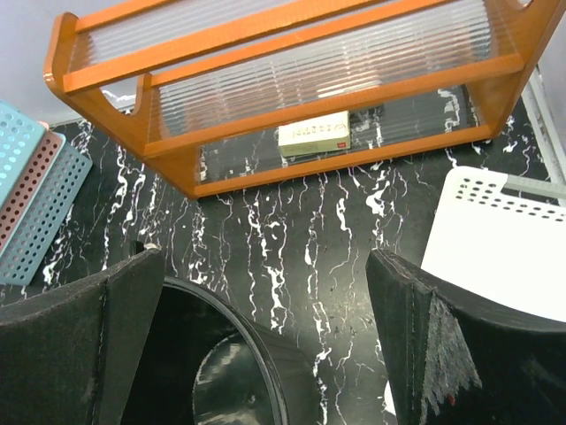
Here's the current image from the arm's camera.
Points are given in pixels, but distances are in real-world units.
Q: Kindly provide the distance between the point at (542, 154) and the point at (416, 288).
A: 52.6 centimeters.
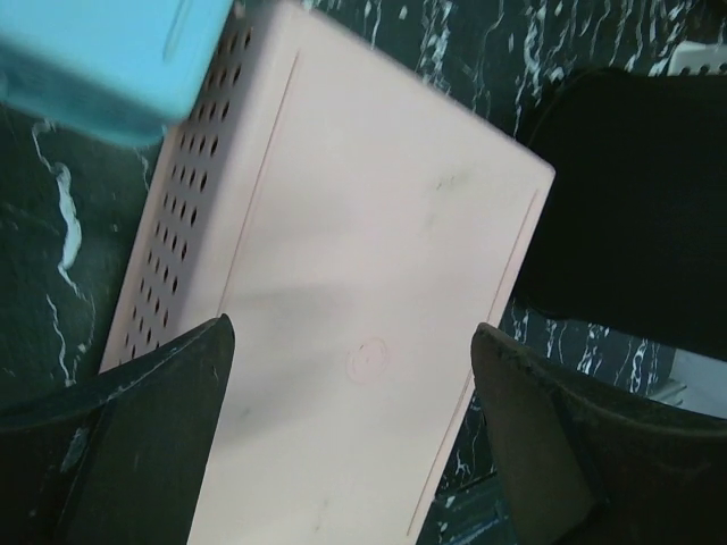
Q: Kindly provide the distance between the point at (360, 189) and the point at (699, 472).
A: 16.0 centimeters.
